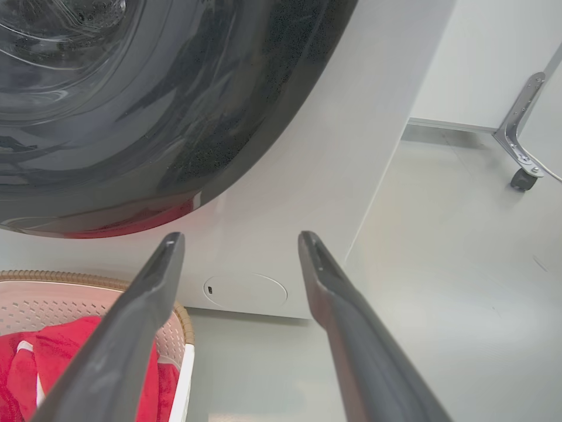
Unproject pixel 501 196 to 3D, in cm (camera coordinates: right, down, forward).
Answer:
(55.0, -3.5, 77.3)

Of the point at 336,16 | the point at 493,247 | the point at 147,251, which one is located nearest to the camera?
the point at 336,16

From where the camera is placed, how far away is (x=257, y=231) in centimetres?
31.2

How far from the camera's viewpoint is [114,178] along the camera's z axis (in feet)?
0.727

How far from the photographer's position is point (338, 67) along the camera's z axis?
205 millimetres

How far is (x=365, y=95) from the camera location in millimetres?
220

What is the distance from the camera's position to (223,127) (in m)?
0.197

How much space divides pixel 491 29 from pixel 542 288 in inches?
22.78

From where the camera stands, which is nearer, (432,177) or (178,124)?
(178,124)

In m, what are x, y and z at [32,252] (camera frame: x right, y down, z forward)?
(-0.318, 0.052, 0.333)

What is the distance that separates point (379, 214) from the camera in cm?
68.1

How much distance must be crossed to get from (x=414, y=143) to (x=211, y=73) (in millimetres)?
907

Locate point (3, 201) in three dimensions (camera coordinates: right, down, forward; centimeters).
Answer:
(-24.6, -0.9, 22.9)

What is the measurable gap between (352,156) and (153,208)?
174 mm

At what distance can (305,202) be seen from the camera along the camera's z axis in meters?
0.287

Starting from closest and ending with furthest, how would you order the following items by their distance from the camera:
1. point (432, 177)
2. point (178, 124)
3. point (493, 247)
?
point (178, 124)
point (493, 247)
point (432, 177)

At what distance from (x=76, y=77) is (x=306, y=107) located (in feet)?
0.558

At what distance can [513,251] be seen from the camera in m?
0.628

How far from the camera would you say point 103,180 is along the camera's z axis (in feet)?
0.728

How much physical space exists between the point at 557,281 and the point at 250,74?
2.318 ft

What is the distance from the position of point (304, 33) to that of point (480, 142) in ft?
3.430

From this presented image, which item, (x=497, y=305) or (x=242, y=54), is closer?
(x=242, y=54)

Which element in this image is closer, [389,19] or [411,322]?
[389,19]
